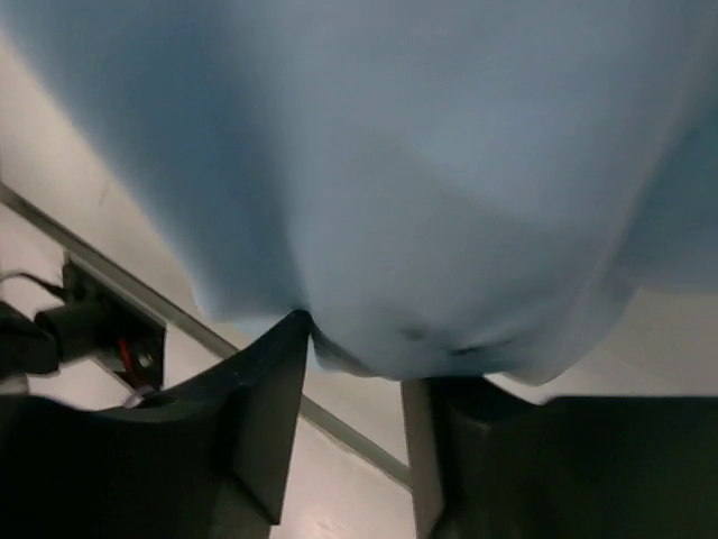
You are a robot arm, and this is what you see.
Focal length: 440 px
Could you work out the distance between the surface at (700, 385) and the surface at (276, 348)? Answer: That's roughly 192 millimeters.
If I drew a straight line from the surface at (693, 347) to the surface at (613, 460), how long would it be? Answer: They're about 202 millimeters apart.
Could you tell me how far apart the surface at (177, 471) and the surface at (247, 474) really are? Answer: They're about 36 millimeters apart.
